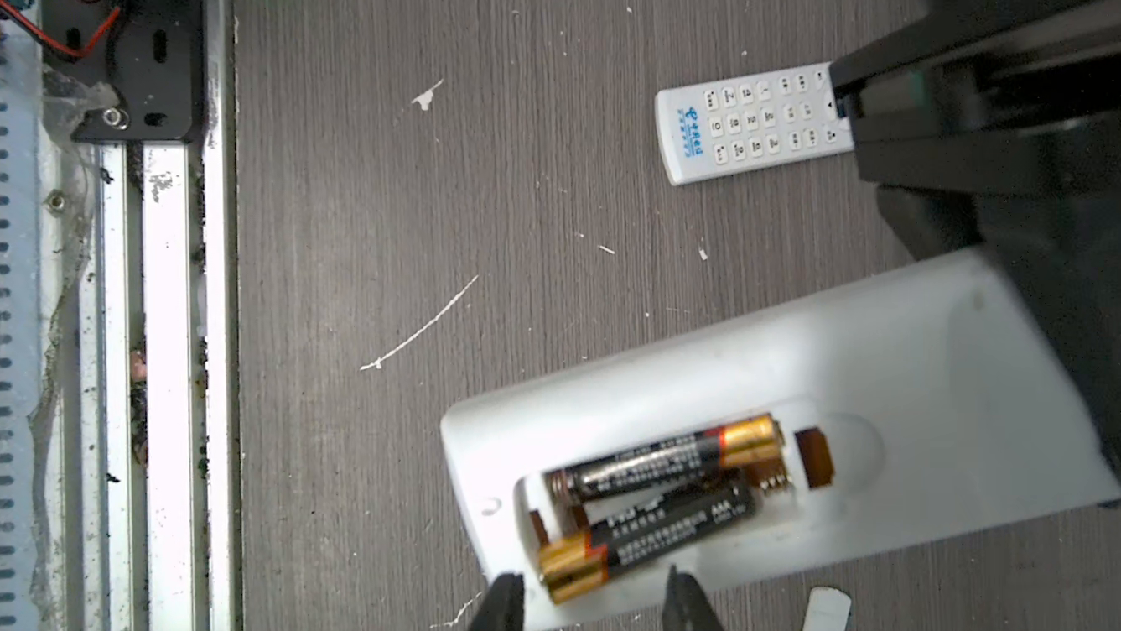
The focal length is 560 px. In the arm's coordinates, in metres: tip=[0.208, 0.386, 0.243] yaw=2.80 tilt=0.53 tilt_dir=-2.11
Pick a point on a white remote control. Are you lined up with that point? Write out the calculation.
White remote control: at (920, 362)
Spot straight below the gripper: (585, 566)
Offset right in the picture ≈ 0.058 m
Offset up in the picture ≈ 0.038 m
Picture right, in the arm's axes = (cos(yaw), sin(yaw)) = (cos(2.80), sin(2.80)) = (-0.942, 0.335)
Picture up, in the arm's axes = (-sin(yaw), cos(yaw)) = (-0.335, -0.942)
Move = offset right · picture right + offset up · picture up = 0.058 · (-0.942, 0.335) + 0.038 · (-0.335, -0.942) = (-0.067, -0.016) m
Goal = tip + move = (0.208, 0.386) + (-0.067, -0.016) = (0.141, 0.370) m
Distance to move = √((-0.067)² + (-0.016)²) = 0.069 m
Lined up (within 0.02 m)? 0.069 ≥ 0.02, so no
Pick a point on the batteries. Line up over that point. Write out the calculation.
Batteries: at (662, 525)
Spot straight below the gripper: (585, 566)
Offset right in the picture ≈ 0.014 m
Offset up in the picture ≈ 0.007 m
Picture right, in the arm's axes = (cos(yaw), sin(yaw)) = (cos(2.80), sin(2.80)) = (-0.942, 0.335)
Picture up, in the arm's axes = (-sin(yaw), cos(yaw)) = (-0.335, -0.942)
Move = offset right · picture right + offset up · picture up = 0.014 · (-0.942, 0.335) + 0.007 · (-0.335, -0.942) = (-0.016, -0.002) m
Goal = tip + move = (0.208, 0.386) + (-0.016, -0.002) = (0.192, 0.384) m
Distance to move = √((-0.016)² + (-0.002)²) = 0.016 m
Already lined up (within 0.02 m)? 0.016 < 0.02, so yes
